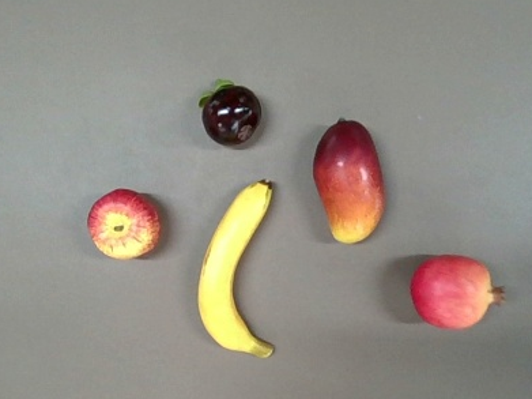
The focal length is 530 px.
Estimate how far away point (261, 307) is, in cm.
59.2
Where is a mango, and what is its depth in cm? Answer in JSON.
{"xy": [350, 180], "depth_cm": 51.3}
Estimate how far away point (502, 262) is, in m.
0.56
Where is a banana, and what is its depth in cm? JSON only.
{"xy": [233, 267], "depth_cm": 56.3}
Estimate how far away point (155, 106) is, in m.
0.57
